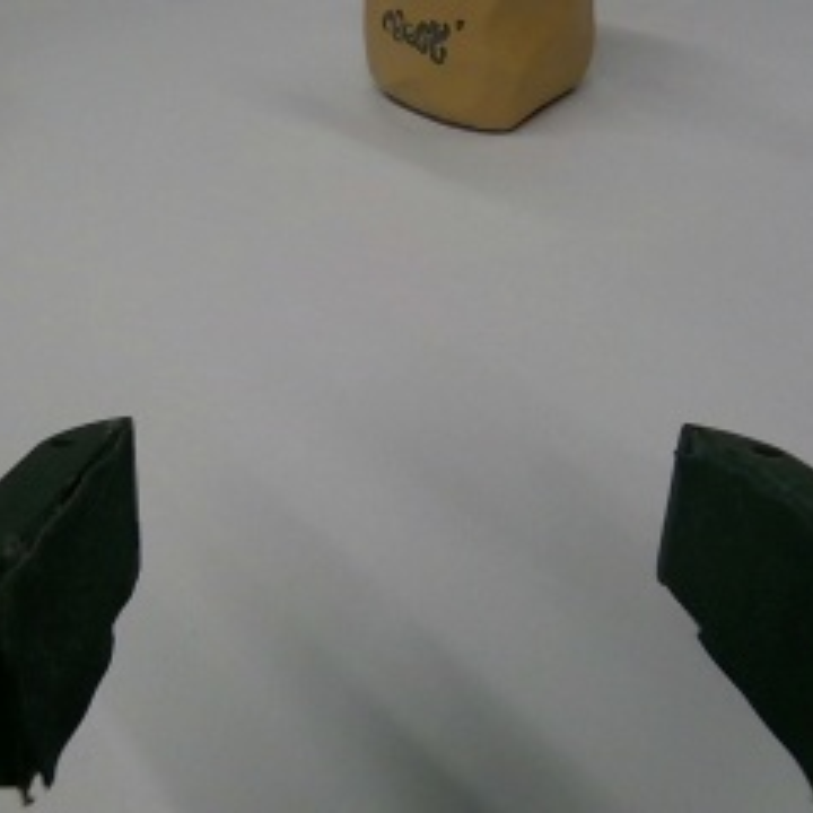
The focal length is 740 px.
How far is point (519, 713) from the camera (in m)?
0.14
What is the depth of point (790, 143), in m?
0.24
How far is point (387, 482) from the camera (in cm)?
17.4
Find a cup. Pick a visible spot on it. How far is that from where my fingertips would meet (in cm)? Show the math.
Where the fingertips would meet: at (385, 449), depth ≈ 11.2 cm
Cup: at (479, 59), depth ≈ 24.7 cm
Forward = object depth − fingertip depth = 24.7 − 11.2 = 13.5 cm
Right of the fingertips ≈ 4.2 cm
Down from the fingertips ≈ -12.3 cm
Straight-line distance = √(forward² + right² + down²) = √(13.5² + 4.2² + (-12.3)²) = 18.7 cm
